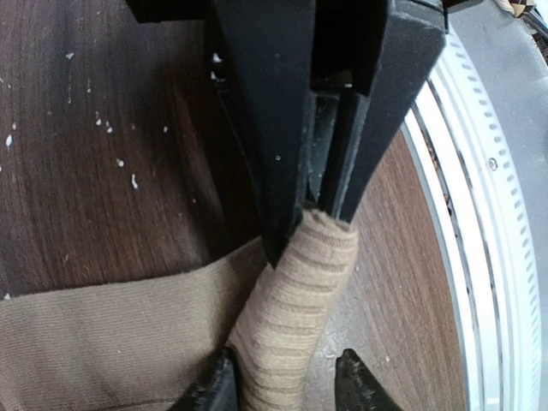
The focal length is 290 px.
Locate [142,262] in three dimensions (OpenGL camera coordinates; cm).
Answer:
(-4.9, -1.7, -9.3)

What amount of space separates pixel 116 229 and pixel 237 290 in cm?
5.0

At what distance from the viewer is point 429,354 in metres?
0.133

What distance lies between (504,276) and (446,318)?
0.076m

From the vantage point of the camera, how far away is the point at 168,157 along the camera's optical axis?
0.101 m

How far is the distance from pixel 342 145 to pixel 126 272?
0.268 feet

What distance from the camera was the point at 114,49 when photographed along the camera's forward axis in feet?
0.319

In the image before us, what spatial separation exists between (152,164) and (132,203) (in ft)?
0.053

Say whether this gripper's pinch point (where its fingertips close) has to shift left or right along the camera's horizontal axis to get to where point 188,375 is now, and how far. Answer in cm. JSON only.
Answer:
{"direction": "left", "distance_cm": 3.5}

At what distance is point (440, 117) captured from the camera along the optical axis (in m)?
0.161

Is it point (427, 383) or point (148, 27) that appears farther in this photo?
point (427, 383)

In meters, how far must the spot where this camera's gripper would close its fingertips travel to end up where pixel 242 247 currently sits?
0.045

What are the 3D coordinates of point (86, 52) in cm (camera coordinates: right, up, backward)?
(-8.5, 7.0, -9.2)

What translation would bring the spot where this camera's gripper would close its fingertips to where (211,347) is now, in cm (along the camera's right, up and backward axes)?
(-2.7, 0.4, -0.3)

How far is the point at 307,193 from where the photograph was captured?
7.3 cm

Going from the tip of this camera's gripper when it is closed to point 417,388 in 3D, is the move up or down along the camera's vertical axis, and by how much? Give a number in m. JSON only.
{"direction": "down", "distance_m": 0.043}

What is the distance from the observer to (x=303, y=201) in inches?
2.88

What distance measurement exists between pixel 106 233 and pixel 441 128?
189 millimetres

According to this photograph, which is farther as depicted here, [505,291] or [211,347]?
[505,291]

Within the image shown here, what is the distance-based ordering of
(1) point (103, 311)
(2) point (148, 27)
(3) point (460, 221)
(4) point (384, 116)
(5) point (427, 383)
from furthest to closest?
1. (3) point (460, 221)
2. (5) point (427, 383)
3. (2) point (148, 27)
4. (1) point (103, 311)
5. (4) point (384, 116)

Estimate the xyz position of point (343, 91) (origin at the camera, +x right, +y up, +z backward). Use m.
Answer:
(0.015, 0.029, -0.062)

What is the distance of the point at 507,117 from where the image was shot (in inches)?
7.92

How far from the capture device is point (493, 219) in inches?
6.58

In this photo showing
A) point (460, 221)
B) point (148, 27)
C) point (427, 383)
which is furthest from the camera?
point (460, 221)

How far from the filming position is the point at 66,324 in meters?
0.078

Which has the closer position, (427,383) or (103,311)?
(103,311)
